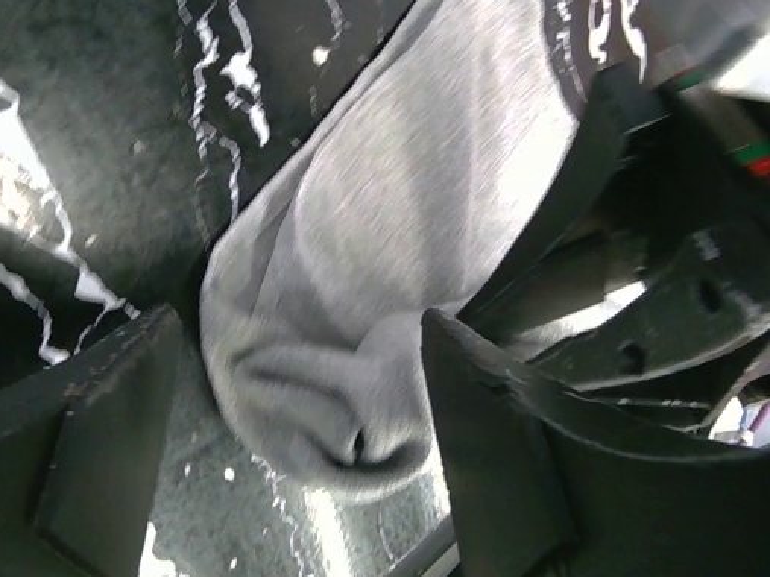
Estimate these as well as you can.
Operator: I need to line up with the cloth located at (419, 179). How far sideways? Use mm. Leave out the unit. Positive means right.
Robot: 42
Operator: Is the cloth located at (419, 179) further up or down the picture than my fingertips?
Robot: up
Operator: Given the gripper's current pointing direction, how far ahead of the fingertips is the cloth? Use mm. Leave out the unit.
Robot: 82
